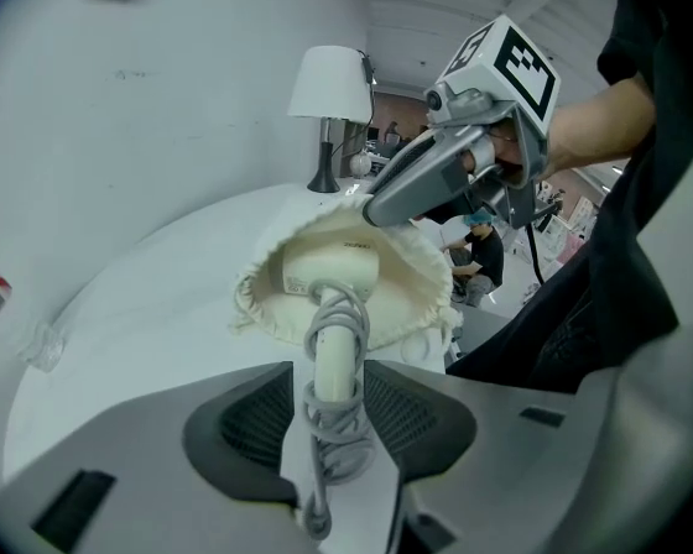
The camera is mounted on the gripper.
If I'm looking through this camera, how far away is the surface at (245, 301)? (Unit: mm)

about 157 mm

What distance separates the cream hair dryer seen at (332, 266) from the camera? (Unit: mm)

about 179 mm

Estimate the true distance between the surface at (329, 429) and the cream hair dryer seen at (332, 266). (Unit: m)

about 0.135 m

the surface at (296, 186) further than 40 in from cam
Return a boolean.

false

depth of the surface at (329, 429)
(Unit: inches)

about 4.0 in

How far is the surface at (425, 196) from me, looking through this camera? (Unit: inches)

about 4.7 in

